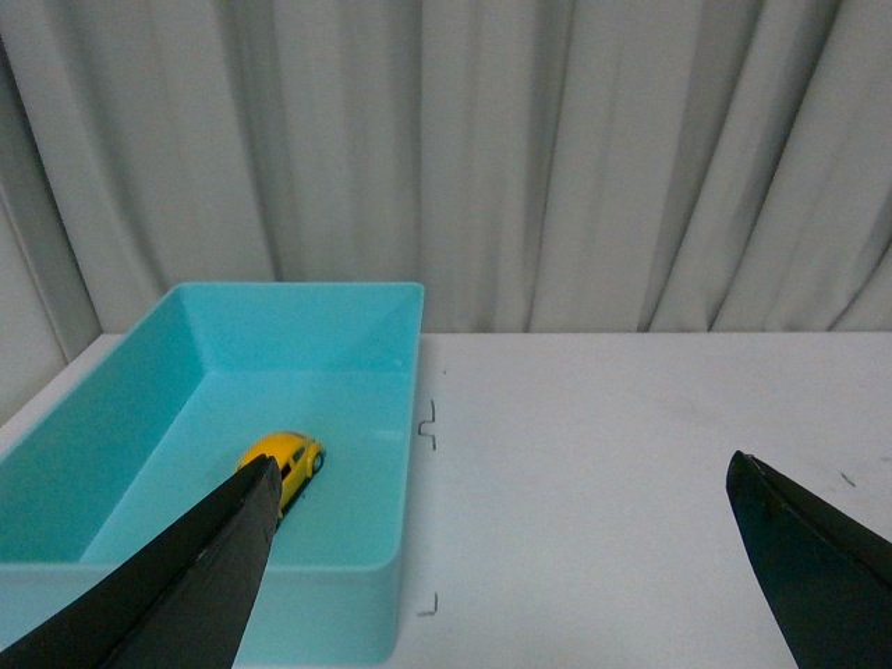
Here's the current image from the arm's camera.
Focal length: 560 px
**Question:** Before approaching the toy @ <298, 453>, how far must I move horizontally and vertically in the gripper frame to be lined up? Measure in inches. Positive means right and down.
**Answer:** (-4.6, 8.1)

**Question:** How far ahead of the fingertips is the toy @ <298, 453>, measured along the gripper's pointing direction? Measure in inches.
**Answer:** 9.2

